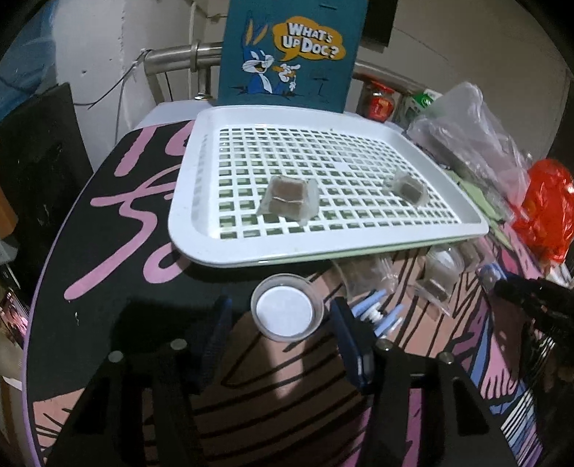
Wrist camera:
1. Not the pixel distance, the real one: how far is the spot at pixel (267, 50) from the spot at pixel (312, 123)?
19.0 cm
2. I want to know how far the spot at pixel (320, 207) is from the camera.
18.2 cm
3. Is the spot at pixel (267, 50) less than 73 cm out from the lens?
yes
